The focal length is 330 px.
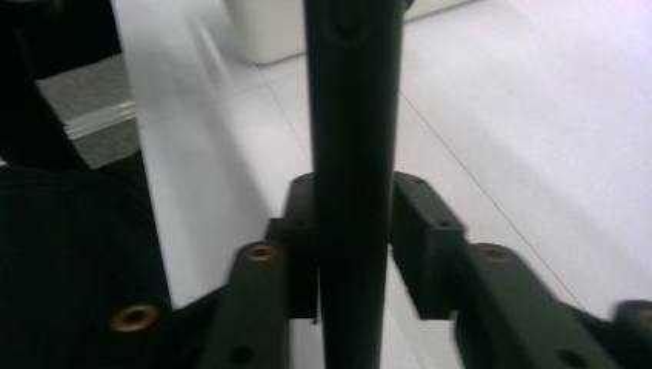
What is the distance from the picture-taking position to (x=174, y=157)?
0.245 m

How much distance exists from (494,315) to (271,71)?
0.271 metres

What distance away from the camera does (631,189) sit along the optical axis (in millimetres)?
212

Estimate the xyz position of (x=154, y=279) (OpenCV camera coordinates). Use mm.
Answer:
(-109, 60, 213)

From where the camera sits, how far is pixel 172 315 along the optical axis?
0.062m

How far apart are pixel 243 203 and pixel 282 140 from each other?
0.187 ft

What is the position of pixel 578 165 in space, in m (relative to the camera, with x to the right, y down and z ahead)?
(0.172, -0.014, 0.223)

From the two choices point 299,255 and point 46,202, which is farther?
point 46,202

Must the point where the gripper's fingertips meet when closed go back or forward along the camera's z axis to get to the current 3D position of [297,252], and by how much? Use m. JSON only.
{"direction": "back", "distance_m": 0.034}

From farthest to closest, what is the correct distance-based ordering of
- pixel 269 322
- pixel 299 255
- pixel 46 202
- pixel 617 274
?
pixel 46 202 → pixel 617 274 → pixel 299 255 → pixel 269 322

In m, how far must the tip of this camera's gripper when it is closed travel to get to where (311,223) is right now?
0.032

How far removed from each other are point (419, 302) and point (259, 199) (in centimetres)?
15.8

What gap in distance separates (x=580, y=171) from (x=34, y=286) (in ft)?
1.094

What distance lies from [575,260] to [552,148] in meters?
0.082

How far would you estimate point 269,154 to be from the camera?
9.53 inches

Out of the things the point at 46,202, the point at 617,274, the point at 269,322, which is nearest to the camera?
the point at 269,322

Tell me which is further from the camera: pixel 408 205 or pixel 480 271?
pixel 408 205

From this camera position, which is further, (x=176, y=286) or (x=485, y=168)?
(x=485, y=168)

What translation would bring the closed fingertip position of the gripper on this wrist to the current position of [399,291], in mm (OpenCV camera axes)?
(33, 51, 74)

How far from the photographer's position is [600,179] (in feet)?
0.711

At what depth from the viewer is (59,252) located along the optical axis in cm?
19.6

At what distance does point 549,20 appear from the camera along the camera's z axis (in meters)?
0.307

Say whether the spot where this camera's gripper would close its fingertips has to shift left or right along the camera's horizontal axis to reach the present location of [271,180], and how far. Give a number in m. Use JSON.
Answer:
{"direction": "left", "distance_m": 0.046}

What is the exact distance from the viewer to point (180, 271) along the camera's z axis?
19.9 cm

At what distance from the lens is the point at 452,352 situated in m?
0.169

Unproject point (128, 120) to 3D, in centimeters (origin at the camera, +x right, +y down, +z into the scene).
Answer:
(-74.5, -24.6, 126.0)

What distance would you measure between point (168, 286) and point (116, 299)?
29mm
